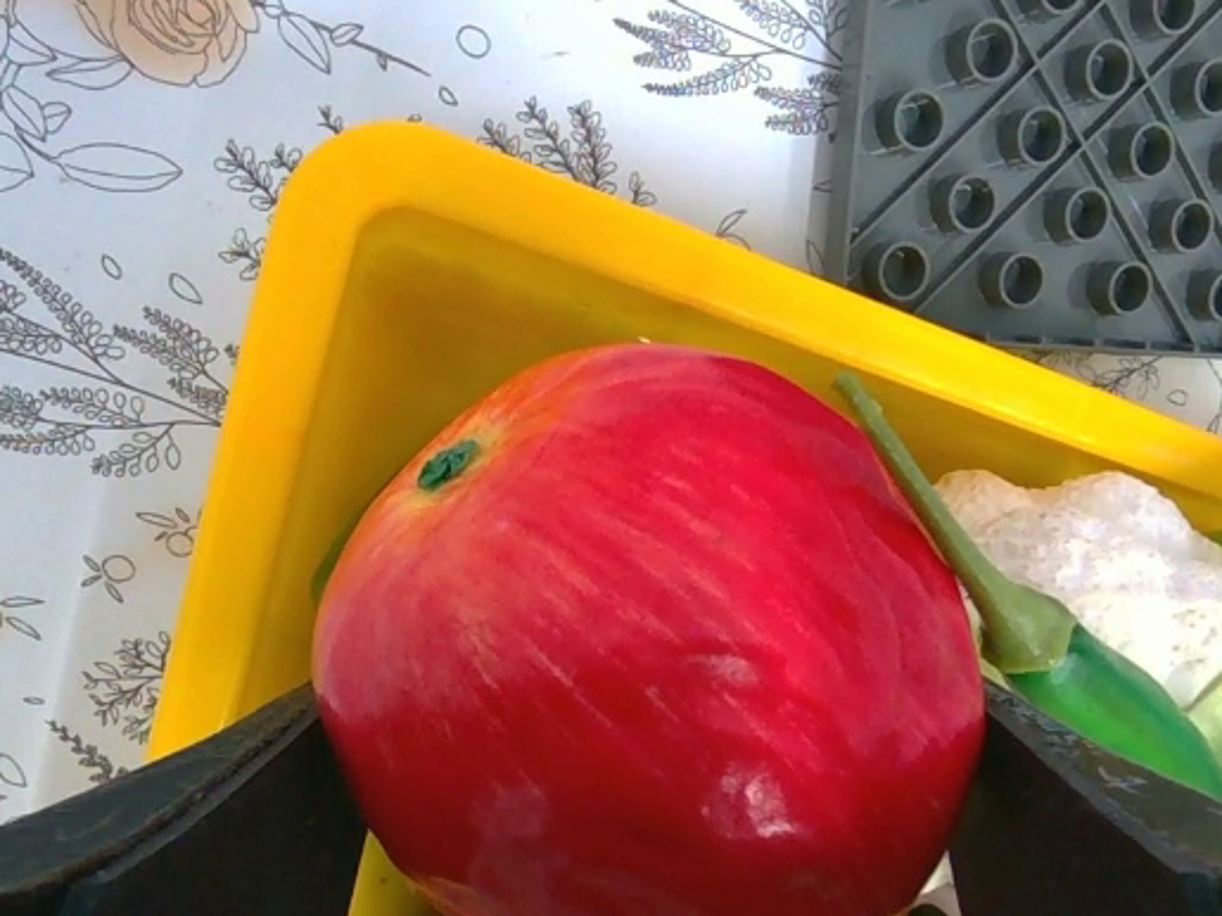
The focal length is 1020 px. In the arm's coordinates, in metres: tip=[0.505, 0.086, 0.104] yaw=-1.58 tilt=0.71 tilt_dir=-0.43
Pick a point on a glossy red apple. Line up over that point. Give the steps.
Glossy red apple: at (646, 660)
Going straight down, the gripper lands at: (654, 687)
Error right in the picture ≈ -0.015 m
Error up in the picture ≈ 0.022 m
Picture right, in the arm's axes = (cos(yaw), sin(yaw)) = (cos(-1.58), sin(-1.58)) = (-0.009, -1.000)
Picture up, in the arm's axes = (-sin(yaw), cos(yaw)) = (1.000, -0.009)
Move = error right × picture right + error up × picture up = -0.015 × (-0.009, -1.000) + 0.022 × (1.000, -0.009) = (0.022, 0.015) m
Target = tip + move = (0.505, 0.086) + (0.022, 0.015) = (0.527, 0.101) m
Length of the move = √(0.022² + 0.015²) = 0.027 m
Already lined up (within 0.02 m)? 0.027 ≥ 0.02, so no
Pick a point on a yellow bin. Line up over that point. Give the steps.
Yellow bin: at (459, 264)
Going straight down, the gripper lands at: (654, 687)
Error right in the picture ≈ -0.020 m
Error up in the picture ≈ 0.062 m
Picture right, in the arm's axes = (cos(yaw), sin(yaw)) = (cos(-1.58), sin(-1.58)) = (-0.009, -1.000)
Picture up, in the arm's axes = (-sin(yaw), cos(yaw)) = (1.000, -0.009)
Move = error right × picture right + error up × picture up = -0.020 × (-0.009, -1.000) + 0.062 × (1.000, -0.009) = (0.062, 0.019) m
Target = tip + move = (0.505, 0.086) + (0.062, 0.019) = (0.567, 0.105) m
Length of the move = √(0.062² + 0.019²) = 0.065 m
Already lined up (within 0.02 m)? 0.065 ≥ 0.02, so no
